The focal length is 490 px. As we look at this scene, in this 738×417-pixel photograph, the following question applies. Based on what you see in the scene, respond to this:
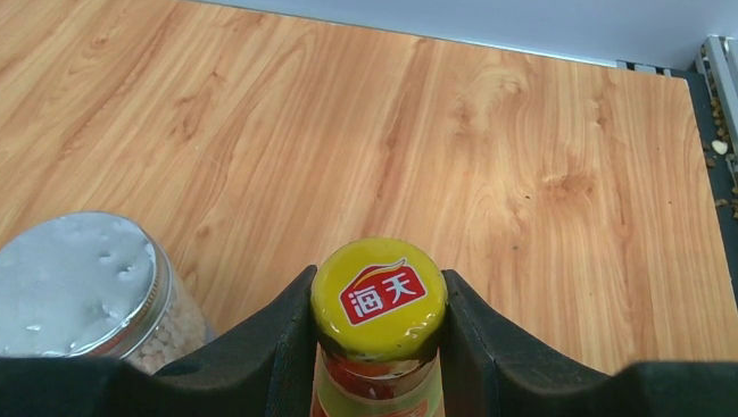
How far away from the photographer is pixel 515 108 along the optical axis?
0.427 meters

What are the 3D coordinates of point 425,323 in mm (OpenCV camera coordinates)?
(13, 25, 108)

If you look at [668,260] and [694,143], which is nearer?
[668,260]

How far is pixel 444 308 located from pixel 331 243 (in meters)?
0.238

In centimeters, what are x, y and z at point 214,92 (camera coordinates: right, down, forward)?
(-13.5, -10.1, 43.6)

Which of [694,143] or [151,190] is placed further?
[694,143]

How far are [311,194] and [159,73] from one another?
19.9 centimetres

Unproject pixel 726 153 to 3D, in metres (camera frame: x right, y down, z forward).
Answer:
(0.323, -0.049, 0.425)

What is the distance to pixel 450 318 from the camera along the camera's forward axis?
0.112 metres

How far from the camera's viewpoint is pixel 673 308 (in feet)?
1.039

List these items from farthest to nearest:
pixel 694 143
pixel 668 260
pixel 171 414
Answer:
pixel 694 143, pixel 668 260, pixel 171 414

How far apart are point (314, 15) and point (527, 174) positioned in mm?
345

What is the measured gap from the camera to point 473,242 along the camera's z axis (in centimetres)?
34.7

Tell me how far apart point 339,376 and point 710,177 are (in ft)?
1.391

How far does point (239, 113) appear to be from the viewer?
42.1 centimetres

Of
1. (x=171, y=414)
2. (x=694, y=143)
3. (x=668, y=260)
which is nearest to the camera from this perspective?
(x=171, y=414)

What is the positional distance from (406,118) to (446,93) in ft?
0.161

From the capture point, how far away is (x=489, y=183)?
0.378m

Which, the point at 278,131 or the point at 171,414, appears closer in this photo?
the point at 171,414

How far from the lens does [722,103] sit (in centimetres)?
44.8

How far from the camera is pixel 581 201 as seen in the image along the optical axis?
36.8cm

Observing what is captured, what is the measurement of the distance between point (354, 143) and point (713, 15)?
1.304 feet

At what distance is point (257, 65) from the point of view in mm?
457
